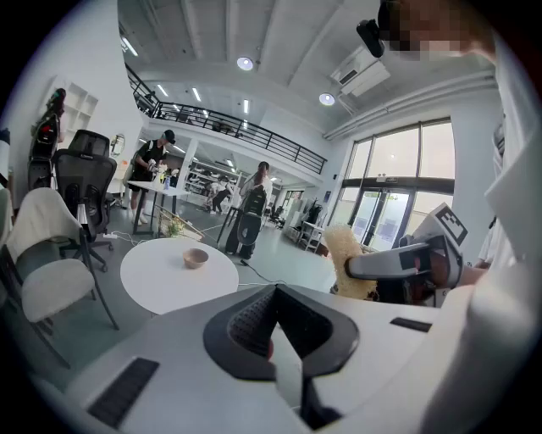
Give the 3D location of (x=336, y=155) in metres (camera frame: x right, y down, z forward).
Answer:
(2.474, -2.453, 4.355)

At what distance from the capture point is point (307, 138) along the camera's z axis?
4487 millimetres

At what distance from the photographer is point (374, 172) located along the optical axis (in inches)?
122.43

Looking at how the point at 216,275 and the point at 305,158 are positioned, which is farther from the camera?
the point at 305,158

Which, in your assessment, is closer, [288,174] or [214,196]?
[214,196]

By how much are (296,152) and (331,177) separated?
166.9 centimetres

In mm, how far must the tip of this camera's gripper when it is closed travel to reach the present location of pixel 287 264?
2415

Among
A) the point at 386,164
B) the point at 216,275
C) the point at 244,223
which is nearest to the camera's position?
the point at 216,275

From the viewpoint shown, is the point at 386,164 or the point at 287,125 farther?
the point at 287,125

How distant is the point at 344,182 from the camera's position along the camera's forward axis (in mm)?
4119

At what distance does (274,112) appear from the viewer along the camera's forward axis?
12.872 ft

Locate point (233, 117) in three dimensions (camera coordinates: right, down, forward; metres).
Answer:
(-1.504, -3.871, 4.005)

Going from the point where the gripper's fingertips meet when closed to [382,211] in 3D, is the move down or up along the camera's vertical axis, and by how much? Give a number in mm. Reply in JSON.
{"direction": "up", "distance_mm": 250}

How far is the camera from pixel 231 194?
4.374 m

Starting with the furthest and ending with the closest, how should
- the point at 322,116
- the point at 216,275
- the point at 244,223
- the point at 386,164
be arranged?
the point at 322,116 > the point at 386,164 > the point at 244,223 > the point at 216,275

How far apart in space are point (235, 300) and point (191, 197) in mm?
4983

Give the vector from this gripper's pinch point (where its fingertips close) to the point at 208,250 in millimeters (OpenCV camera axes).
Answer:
(-367, 125, 552)

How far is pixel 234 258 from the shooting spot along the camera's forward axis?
1917 millimetres

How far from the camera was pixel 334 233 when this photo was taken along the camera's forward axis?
15.2 cm

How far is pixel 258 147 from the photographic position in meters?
4.246

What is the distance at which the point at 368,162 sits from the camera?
10.766 feet

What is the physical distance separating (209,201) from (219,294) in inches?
172.12

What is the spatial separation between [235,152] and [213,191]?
1.623 m

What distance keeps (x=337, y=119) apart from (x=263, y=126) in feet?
9.343

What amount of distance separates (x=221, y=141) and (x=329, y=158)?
4244mm

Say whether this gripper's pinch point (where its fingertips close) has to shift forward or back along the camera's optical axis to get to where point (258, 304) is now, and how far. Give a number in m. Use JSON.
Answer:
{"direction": "back", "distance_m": 0.030}

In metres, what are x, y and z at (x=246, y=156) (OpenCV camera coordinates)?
(-0.937, -2.259, 4.302)
